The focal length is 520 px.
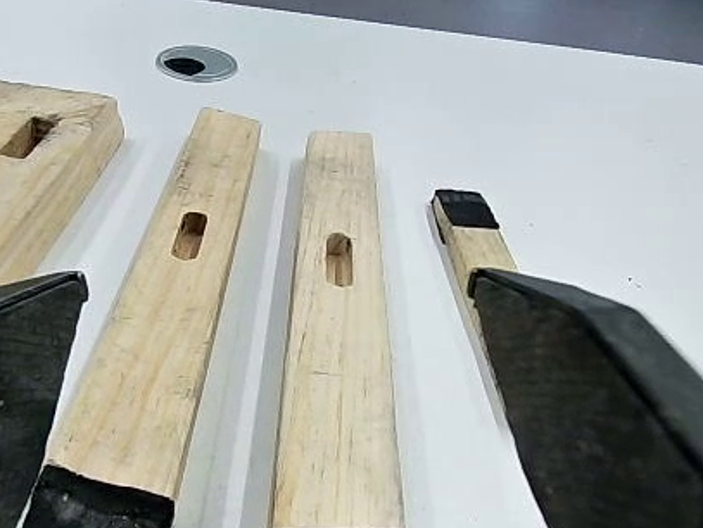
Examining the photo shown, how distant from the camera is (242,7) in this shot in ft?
1.498

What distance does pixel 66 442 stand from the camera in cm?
13.7

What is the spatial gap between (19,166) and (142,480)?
15.5cm

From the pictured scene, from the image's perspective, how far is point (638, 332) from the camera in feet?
0.232

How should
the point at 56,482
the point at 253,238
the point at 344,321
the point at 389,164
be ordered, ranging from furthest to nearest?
the point at 389,164 → the point at 253,238 → the point at 344,321 → the point at 56,482

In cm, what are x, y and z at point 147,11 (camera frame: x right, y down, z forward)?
(-17.1, -21.3, 41.9)

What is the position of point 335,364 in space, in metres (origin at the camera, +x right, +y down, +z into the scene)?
(-0.006, 0.034, 0.177)

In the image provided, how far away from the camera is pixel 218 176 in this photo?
243 millimetres

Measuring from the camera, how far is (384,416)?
166mm

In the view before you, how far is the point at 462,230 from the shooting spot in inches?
10.12

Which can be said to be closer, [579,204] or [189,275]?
[189,275]

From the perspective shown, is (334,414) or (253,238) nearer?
(334,414)

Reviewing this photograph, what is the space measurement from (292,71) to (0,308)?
0.349 metres

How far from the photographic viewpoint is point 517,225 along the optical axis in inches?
11.55

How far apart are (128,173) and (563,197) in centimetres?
24.6

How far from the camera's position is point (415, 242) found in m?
0.266

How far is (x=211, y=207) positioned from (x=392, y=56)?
0.269 meters

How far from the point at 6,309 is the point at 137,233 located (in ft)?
0.557

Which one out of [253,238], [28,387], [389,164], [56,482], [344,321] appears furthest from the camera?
[389,164]

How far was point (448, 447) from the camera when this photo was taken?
0.616ft

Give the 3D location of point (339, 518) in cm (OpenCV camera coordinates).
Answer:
(-0.4, 6.7, 14.0)

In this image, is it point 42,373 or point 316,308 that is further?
point 316,308

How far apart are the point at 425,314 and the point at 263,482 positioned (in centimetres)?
10.1
